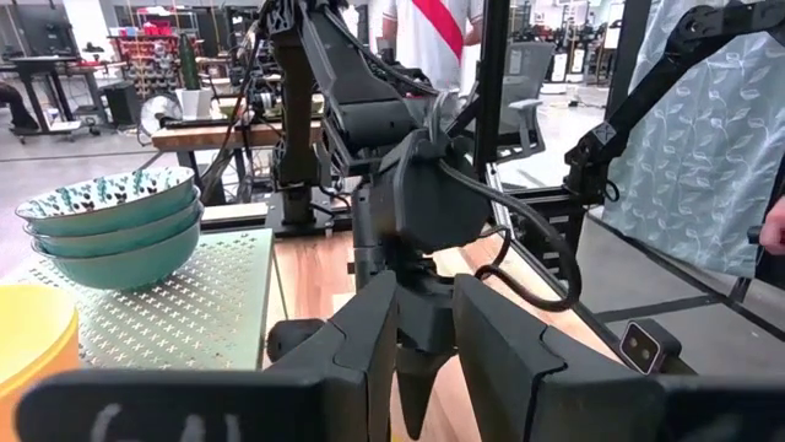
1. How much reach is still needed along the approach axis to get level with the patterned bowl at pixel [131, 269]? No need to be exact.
18 cm.
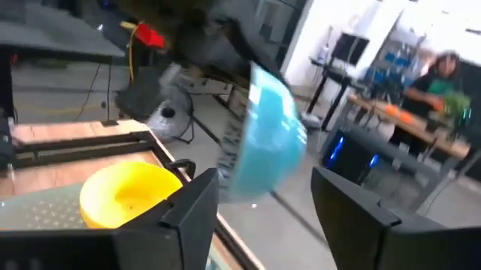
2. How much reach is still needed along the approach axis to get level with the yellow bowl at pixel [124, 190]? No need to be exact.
19 cm.
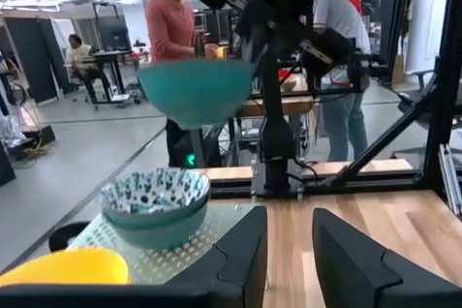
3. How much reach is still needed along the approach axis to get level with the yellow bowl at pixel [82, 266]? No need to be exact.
14 cm.
